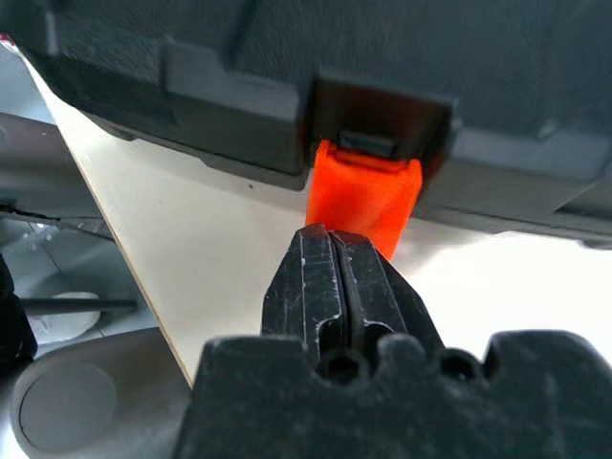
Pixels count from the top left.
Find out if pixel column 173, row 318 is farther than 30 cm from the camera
No.

